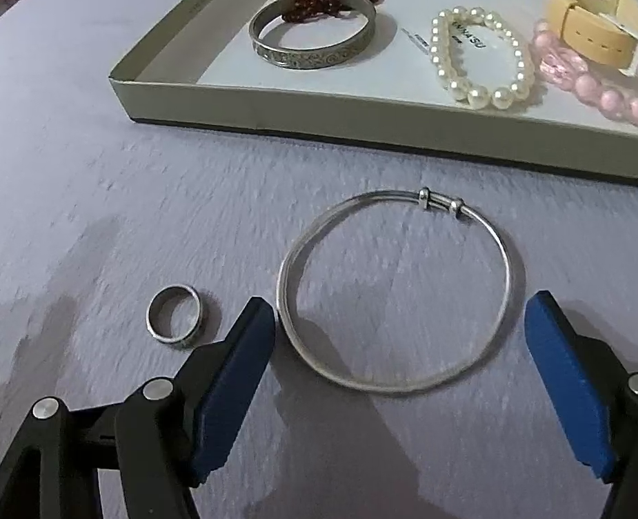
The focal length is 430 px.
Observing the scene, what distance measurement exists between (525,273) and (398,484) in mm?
75

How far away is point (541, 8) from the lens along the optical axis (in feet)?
0.637

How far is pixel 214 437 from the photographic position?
7.9 centimetres

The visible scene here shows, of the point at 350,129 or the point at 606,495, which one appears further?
the point at 350,129

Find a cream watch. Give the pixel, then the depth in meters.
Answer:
(599, 16), 0.135 meters

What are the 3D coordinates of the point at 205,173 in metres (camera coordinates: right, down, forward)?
(-0.047, -0.033, 0.168)

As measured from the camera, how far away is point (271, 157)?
166 mm

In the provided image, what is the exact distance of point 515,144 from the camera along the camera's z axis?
13.1 centimetres

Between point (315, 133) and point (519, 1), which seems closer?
point (315, 133)

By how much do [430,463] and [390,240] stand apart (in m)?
0.072

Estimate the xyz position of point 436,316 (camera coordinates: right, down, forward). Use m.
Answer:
(0.035, 0.018, 0.123)

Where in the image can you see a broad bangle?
(314, 38)

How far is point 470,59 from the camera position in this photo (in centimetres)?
17.6

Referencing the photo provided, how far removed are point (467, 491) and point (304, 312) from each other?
2.80 inches

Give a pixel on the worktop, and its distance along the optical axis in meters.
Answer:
[57, 192], 0.182 meters

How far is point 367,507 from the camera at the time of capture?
3.97 inches

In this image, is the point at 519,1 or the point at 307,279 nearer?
the point at 307,279

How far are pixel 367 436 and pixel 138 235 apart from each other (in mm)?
112

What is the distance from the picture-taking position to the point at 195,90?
0.158 metres

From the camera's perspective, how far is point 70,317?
14.6 cm
